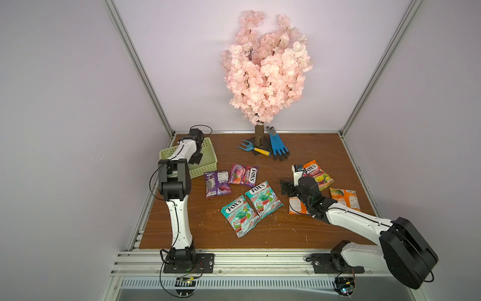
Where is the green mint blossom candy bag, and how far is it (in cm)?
(264, 200), 90.8 cm
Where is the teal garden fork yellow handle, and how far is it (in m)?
(248, 148), 1.141 m
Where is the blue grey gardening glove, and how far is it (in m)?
(278, 149), 1.117 m
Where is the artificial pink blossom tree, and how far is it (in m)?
(266, 67), 0.662 m
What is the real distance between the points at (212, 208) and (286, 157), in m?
0.513
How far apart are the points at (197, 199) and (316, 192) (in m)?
0.598
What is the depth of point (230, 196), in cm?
93.9
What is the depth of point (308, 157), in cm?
110.8
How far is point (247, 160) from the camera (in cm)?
109.9
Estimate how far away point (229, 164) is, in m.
1.064
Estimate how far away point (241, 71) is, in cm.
62.5
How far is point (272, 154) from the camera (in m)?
1.096
